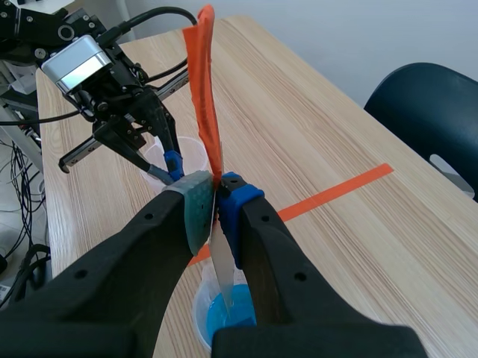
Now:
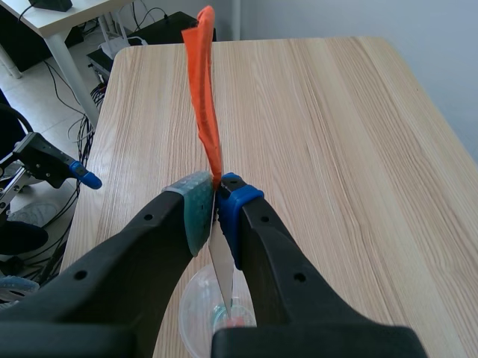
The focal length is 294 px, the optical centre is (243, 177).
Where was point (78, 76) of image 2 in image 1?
[1, 107]
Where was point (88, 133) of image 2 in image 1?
[21, 169]
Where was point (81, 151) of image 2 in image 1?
[19, 189]
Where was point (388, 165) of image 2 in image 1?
[264, 89]
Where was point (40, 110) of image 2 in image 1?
out of view
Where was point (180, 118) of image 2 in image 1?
hidden
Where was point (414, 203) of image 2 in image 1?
[285, 104]
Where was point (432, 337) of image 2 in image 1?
[309, 165]
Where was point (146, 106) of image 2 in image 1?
hidden
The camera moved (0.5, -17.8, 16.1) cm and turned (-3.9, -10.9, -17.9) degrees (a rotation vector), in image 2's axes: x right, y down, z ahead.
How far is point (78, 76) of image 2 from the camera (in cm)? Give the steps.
In image 1: (1, 107)
Lens distortion: too large to triangulate
Depth ≈ 78.2 cm
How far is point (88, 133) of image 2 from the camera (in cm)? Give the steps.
In image 1: (21, 169)
Lens distortion: too large to triangulate
Depth ≈ 113.3 cm
